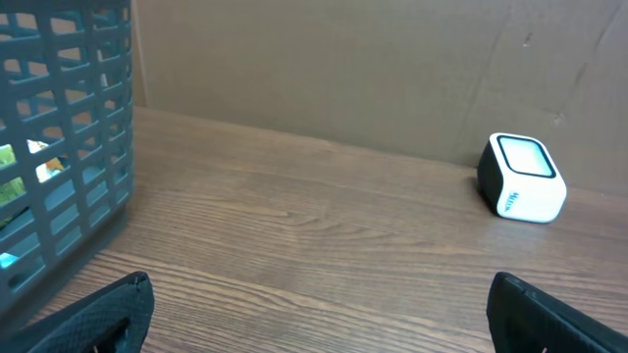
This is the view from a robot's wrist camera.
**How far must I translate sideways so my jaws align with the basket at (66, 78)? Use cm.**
left: 17.1

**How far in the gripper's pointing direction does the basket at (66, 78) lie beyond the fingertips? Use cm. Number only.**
15.3

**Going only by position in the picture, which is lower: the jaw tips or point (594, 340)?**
point (594, 340)

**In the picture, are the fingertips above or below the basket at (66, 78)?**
below

